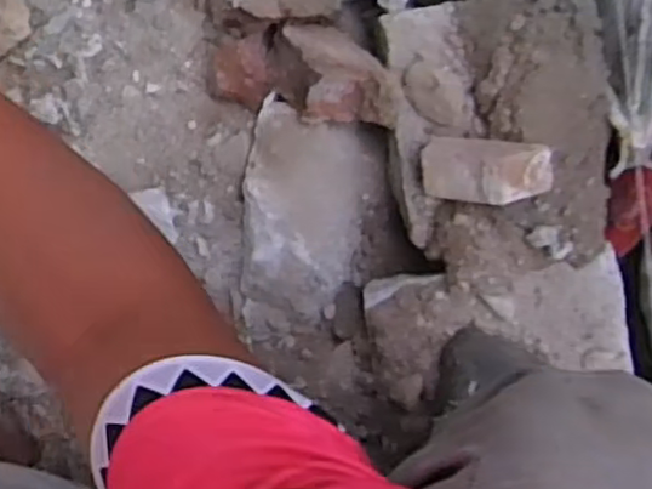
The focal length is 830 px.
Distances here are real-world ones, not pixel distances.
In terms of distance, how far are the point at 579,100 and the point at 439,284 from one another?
17.5 centimetres

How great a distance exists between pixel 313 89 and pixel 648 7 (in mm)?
268

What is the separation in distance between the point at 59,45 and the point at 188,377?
0.438 meters

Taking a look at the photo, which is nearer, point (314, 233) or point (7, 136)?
point (7, 136)

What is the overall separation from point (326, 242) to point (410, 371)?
0.122 metres

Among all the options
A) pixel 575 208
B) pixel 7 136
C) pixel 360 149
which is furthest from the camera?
pixel 360 149

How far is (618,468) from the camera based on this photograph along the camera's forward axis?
28.5 cm

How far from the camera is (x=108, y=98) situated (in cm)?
67.5

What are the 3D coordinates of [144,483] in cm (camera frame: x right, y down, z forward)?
(-6.4, 8.3, 29.8)

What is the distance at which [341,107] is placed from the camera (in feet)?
2.176

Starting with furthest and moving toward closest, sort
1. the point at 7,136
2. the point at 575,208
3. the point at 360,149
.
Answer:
the point at 360,149, the point at 575,208, the point at 7,136

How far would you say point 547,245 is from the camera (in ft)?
2.103

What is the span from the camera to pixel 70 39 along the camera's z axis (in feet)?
2.185

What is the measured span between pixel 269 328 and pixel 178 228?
0.113 meters

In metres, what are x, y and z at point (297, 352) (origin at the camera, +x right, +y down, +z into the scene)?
(-0.025, 0.088, 0.704)

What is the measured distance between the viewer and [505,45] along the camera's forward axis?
0.625 m

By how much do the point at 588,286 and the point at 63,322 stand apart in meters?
0.423

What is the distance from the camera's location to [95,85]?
2.210 ft

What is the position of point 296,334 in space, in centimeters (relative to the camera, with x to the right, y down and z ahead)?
(-2.6, 7.3, 70.5)

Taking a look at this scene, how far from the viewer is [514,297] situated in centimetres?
65.5

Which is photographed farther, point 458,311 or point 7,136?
point 458,311

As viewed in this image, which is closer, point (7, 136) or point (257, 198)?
point (7, 136)

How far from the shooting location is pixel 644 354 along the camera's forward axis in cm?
67.3
